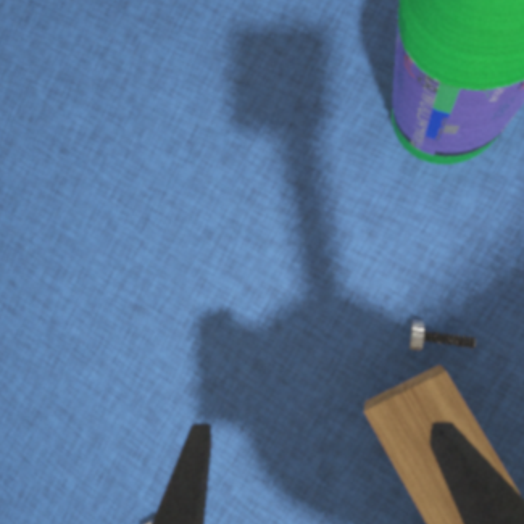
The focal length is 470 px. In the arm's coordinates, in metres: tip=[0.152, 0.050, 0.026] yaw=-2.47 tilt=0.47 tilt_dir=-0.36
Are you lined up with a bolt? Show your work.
Bolt: at (436, 337)
Going straight down, the gripper lands at: (344, 376)
Gap right in the picture ≈ 0.044 m
Gap up in the picture ≈ 0.022 m
Picture right, in the arm's axes = (cos(yaw), sin(yaw)) = (cos(-2.47), sin(-2.47)) = (-0.783, -0.622)
Picture up, in the arm's axes = (-sin(yaw), cos(yaw)) = (0.622, -0.783)
Move = gap right × picture right + gap up × picture up = 0.044 × (-0.783, -0.622) + 0.022 × (0.622, -0.783) = (-0.021, -0.045) m
New position = tip + move = (0.152, 0.050) + (-0.021, -0.045) = (0.131, 0.005) m
Length of the move = √((-0.021)² + (-0.045)²) = 0.050 m
Lined up (within 0.02 m)? 0.050 ≥ 0.02, so no
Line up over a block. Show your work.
Block: at (415, 461)
Going straight down, the gripper lands at: (344, 376)
Gap right in the picture ≈ 0.032 m
Gap up in the picture ≈ -0.033 m
Picture right, in the arm's axes = (cos(yaw), sin(yaw)) = (cos(-2.47), sin(-2.47)) = (-0.783, -0.622)
Picture up, in the arm's axes = (-sin(yaw), cos(yaw)) = (0.622, -0.783)
Move = gap right × picture right + gap up × picture up = 0.032 × (-0.783, -0.622) + (-0.033) × (0.622, -0.783) = (-0.046, 0.006) m
New position = tip + move = (0.152, 0.050) + (-0.046, 0.006) = (0.106, 0.056) m
Length of the move = √((-0.046)² + 0.006²) = 0.046 m
Lined up to begin with (within 0.02 m)? 0.046 ≥ 0.02, so no
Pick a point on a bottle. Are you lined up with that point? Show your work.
Bottle: at (481, 44)
Going straight down, the gripper lands at: (344, 376)
Gap right in the picture ≈ 0.048 m
Gap up in the picture ≈ 0.112 m
Picture right, in the arm's axes = (cos(yaw), sin(yaw)) = (cos(-2.47), sin(-2.47)) = (-0.783, -0.622)
Picture up, in the arm's axes = (-sin(yaw), cos(yaw)) = (0.622, -0.783)
Move = gap right × picture right + gap up × picture up = 0.048 × (-0.783, -0.622) + 0.112 × (0.622, -0.783) = (0.032, -0.118) m
New position = tip + move = (0.152, 0.050) + (0.032, -0.118) = (0.184, -0.068) m
Length of the move = √(0.032² + (-0.118)²) = 0.122 m
Lined up (within 0.02 m)? 0.122 ≥ 0.02, so no
